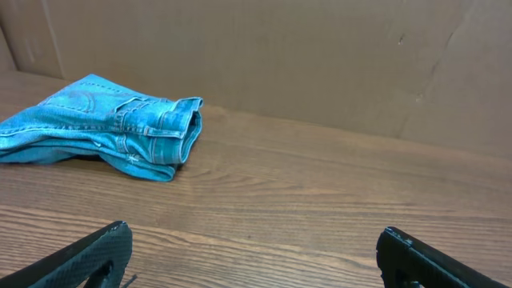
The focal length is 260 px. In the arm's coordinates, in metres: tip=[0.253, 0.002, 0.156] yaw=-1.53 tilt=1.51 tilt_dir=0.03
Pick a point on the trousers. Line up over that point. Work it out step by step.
Trousers: at (98, 119)
Spot straight below the gripper: below the image
Error right in the image ≈ -0.198 m
Error up in the image ≈ 0.254 m
Image right, in the arm's axes = (cos(yaw), sin(yaw)) = (cos(-1.53), sin(-1.53)) = (0.041, -0.999)
Image up, in the arm's axes = (-sin(yaw), cos(yaw)) = (0.999, 0.041)
Move = error right × image right + error up × image up = -0.198 × (0.041, -0.999) + 0.254 × (0.999, 0.041) = (0.246, 0.208) m
Target = tip + move = (0.253, 0.002) + (0.246, 0.208) = (0.499, 0.210) m
Distance to move = √(0.246² + 0.208²) = 0.322 m
Lined up already (within 0.02 m)? 0.322 ≥ 0.02, so no
